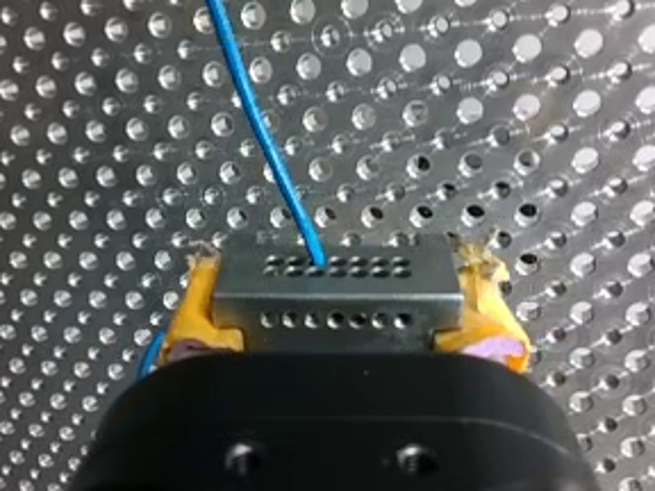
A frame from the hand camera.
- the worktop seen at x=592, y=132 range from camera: 24.0 centimetres.
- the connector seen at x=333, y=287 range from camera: 11.8 centimetres.
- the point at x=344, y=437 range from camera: 7.6 centimetres.
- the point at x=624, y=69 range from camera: 23.1 centimetres.
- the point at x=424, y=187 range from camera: 26.5 centimetres.
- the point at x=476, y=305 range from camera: 12.2 centimetres.
